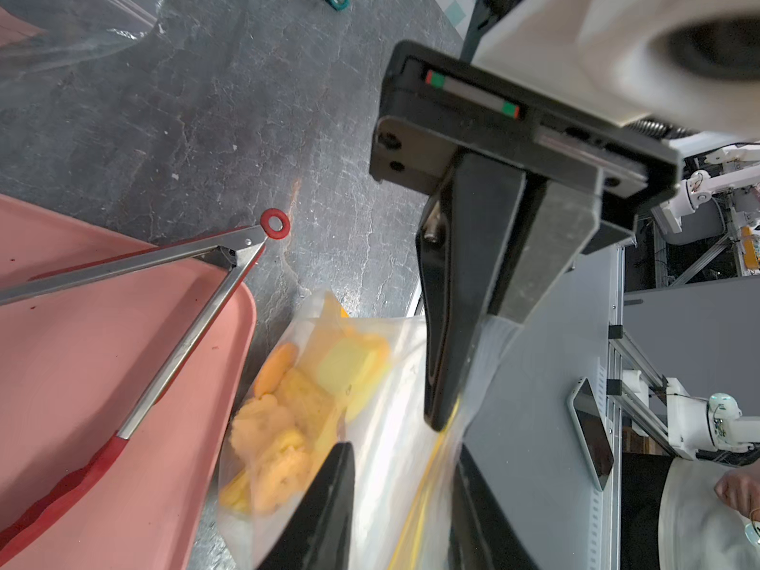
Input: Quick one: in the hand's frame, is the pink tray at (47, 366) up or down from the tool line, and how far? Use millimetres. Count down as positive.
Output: 36
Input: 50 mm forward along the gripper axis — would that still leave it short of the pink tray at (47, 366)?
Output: yep
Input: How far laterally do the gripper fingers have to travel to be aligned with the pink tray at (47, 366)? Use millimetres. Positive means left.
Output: 199
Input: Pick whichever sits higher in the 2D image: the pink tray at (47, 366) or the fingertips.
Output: the pink tray at (47, 366)
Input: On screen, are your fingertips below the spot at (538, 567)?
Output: nope
